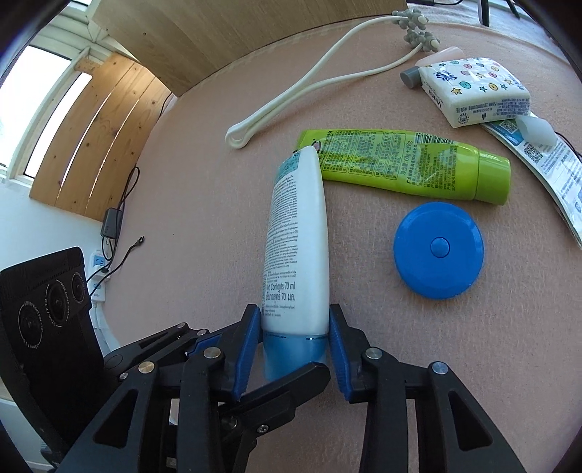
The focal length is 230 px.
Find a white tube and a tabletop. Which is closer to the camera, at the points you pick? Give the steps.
White tube: pixel (297, 240), depth ≈ 11.3 cm
Tabletop: pixel (218, 182), depth ≈ 21.4 cm
Depths: 11.3 < 21.4
Closer to the camera: white tube
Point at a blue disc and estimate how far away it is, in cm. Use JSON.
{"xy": [438, 250], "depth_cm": 9.2}
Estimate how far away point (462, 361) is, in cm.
8.3
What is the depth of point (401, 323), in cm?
10.6
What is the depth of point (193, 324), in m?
0.190
